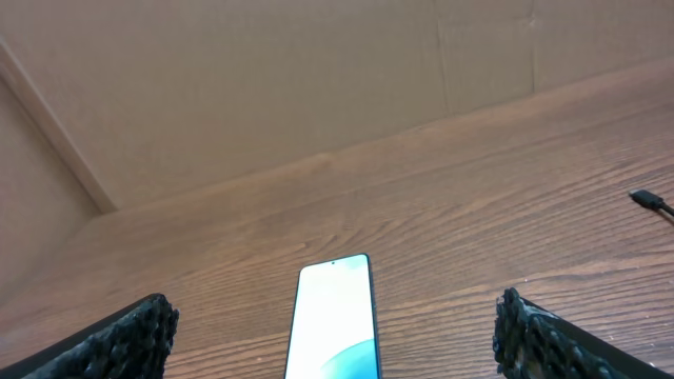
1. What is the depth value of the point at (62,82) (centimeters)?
Maybe 56.8 cm.
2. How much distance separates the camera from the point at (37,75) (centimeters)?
The depth is 56.3 cm.
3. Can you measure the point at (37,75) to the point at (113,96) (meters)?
Estimated: 0.120 m.
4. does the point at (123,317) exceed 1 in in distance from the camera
Yes
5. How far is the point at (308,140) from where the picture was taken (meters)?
The point at (308,140) sits about 0.619 m away.
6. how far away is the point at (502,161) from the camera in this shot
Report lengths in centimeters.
Looks like 43.4 cm.
